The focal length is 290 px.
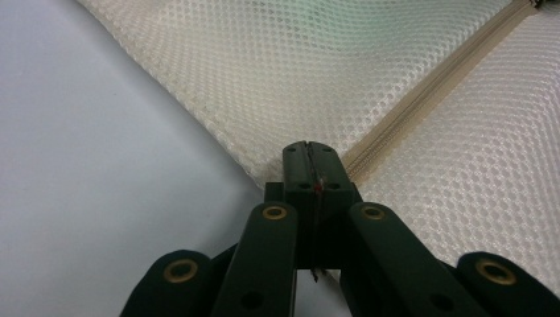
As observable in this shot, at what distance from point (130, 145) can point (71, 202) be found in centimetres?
2.9

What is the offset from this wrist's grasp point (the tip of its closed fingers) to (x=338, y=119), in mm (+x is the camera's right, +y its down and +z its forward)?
(14, -23, 1)

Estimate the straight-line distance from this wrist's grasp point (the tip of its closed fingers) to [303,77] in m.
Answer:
0.055

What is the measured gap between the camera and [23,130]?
0.117 meters

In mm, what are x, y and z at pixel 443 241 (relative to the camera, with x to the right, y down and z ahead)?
(55, 28, 96)

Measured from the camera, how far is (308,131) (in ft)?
0.369

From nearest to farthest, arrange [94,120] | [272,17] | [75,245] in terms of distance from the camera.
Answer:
[75,245] < [94,120] < [272,17]

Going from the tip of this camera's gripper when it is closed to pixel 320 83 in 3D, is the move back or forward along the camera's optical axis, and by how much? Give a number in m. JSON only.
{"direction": "forward", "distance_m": 0.026}

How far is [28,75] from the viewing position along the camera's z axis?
13.1cm

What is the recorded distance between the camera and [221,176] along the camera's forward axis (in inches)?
4.53

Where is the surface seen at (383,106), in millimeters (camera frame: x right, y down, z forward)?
(42, -21, 117)

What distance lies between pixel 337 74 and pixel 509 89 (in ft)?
0.278

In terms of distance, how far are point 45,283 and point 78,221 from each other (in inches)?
0.82

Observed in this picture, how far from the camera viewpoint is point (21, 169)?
4.30 inches

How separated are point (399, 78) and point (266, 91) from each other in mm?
60

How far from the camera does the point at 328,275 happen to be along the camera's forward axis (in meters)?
0.085

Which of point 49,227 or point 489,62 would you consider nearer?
point 49,227

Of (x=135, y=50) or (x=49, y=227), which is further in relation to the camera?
(x=135, y=50)

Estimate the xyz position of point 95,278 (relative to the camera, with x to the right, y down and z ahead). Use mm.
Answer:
(-61, 39, 93)

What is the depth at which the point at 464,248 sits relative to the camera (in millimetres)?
96

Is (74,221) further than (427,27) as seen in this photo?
No

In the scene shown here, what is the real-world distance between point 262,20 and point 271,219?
123mm

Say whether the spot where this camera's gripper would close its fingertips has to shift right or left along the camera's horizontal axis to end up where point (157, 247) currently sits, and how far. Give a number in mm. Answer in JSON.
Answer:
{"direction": "left", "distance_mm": 52}

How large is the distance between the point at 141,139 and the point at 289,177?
0.244 feet

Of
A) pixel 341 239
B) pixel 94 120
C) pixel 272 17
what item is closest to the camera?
pixel 341 239

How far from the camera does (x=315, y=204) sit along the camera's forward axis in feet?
0.243

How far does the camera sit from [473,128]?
12.2cm
